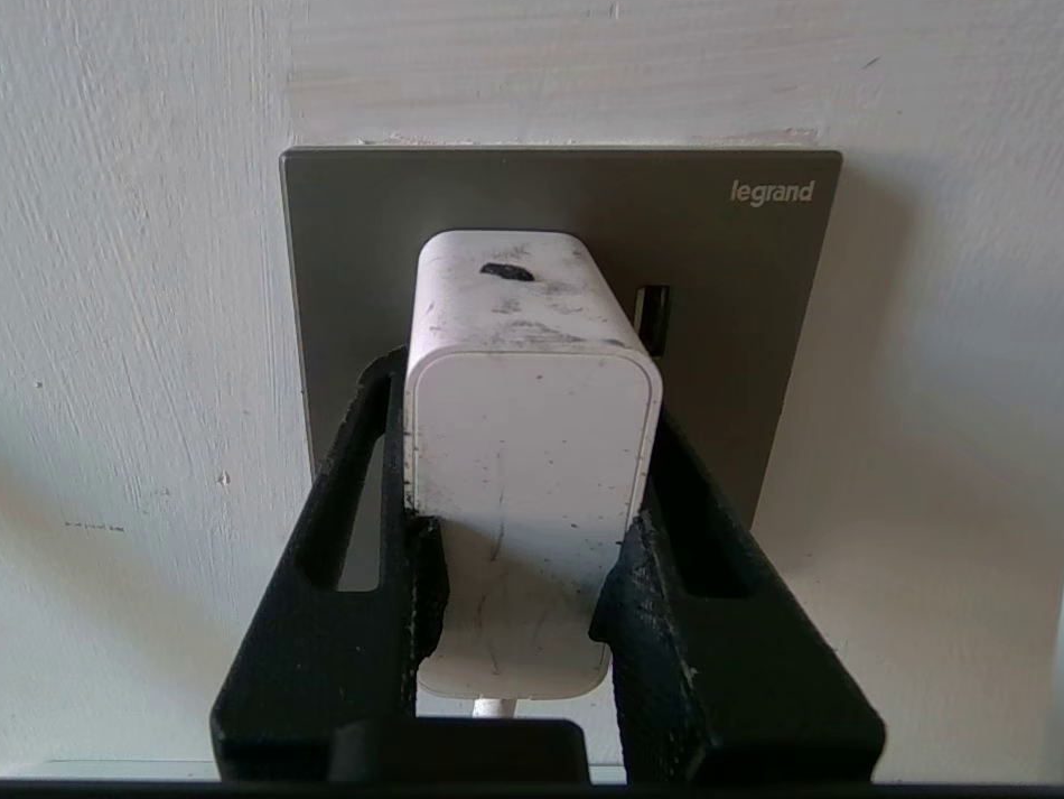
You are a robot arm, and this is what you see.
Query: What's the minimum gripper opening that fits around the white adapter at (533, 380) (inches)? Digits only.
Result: 1.2
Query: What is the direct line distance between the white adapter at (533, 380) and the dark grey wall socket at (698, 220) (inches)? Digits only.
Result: 2.0
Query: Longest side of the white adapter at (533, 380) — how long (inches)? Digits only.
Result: 2.8
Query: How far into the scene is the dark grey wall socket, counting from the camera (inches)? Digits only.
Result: 4.5
